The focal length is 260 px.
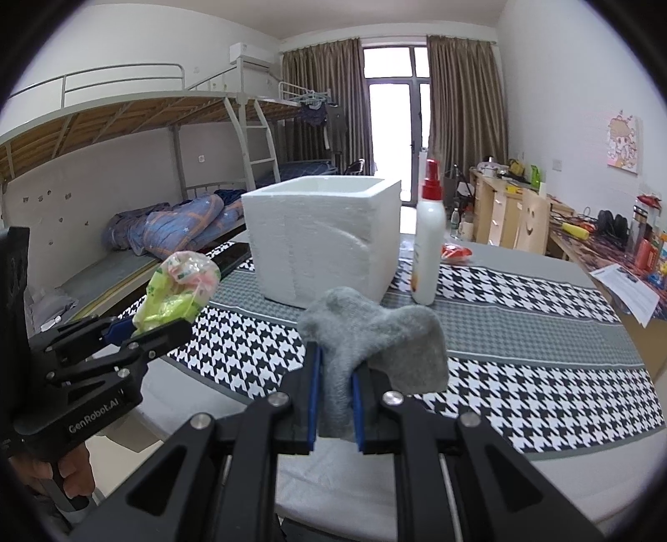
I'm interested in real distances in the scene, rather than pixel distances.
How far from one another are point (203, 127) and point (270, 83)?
1.52 m

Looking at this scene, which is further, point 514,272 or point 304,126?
point 304,126

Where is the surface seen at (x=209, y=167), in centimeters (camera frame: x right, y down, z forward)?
(-144.9, -135.5, 248.8)

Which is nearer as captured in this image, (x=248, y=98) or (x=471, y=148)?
(x=248, y=98)

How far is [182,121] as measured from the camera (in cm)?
181.7

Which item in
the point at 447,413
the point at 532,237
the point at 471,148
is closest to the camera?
the point at 447,413

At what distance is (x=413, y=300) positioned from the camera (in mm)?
355

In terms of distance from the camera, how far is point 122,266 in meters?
1.21

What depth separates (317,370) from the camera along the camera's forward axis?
95 millimetres

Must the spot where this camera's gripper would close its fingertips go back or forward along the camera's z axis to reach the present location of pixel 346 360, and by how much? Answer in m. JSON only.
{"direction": "back", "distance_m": 0.032}

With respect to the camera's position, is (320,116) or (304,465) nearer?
(304,465)

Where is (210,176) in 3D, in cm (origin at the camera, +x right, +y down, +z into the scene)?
(-143.9, -125.2, 253.7)

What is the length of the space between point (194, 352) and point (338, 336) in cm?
25.4

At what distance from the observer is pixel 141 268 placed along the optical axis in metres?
1.16

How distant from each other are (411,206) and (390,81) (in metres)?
1.95

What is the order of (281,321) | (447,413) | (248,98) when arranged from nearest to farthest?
(447,413), (281,321), (248,98)

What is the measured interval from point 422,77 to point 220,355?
397.9 cm

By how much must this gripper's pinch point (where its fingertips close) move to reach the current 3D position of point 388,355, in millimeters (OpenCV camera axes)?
(23, -5, -21)

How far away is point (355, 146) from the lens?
3311mm

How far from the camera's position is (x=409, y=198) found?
11.565ft

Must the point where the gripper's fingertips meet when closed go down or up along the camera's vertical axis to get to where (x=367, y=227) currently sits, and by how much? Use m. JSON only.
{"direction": "up", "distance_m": 0.094}

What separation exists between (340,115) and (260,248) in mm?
3519

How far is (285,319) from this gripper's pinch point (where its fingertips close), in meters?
0.22

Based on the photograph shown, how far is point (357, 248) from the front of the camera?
0.27m

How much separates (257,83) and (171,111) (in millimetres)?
2021

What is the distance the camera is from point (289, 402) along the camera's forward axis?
0.244 ft

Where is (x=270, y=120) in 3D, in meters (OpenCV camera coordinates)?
(-0.945, -2.427, 3.150)
